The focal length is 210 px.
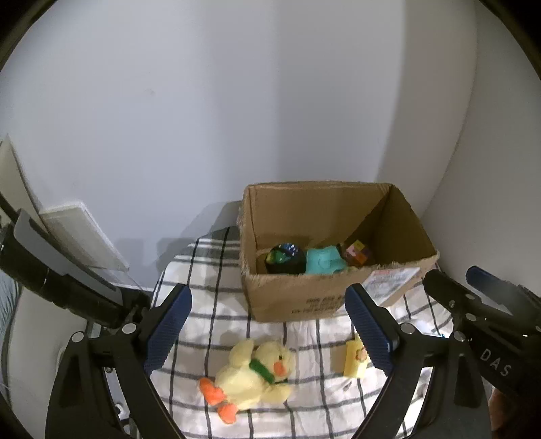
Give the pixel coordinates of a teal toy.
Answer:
(324, 258)

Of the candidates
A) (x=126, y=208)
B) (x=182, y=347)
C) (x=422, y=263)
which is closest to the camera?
(x=422, y=263)

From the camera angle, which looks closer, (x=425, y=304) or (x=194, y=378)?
(x=194, y=378)

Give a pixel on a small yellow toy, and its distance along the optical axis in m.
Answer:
(355, 357), 0.232 m

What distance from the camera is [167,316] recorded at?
0.262ft

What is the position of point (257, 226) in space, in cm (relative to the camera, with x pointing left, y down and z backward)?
(2.2, -0.9, -32.6)

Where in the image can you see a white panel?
[77,233]

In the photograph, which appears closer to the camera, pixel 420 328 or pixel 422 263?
pixel 422 263

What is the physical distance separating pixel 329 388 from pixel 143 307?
0.77m

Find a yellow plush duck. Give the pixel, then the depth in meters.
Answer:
(255, 374), 0.202 meters

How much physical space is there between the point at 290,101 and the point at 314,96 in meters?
0.04

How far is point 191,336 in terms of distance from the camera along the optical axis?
27.6 cm

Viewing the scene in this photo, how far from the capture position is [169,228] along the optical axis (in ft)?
1.41

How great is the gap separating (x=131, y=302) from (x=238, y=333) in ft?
2.11

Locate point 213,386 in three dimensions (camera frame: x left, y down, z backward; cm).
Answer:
(6.7, 17.7, -18.4)

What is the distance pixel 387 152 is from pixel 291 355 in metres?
0.35

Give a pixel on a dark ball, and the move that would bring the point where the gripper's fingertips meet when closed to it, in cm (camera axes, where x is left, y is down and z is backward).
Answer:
(283,258), offset (-1.7, 0.3, -16.8)

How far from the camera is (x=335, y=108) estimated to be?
25.3 centimetres

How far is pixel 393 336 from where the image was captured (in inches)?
2.50

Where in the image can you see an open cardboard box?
(297,297)

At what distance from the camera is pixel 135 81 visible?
0.18 meters

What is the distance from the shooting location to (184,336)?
27.5 centimetres

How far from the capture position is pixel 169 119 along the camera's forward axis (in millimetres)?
245
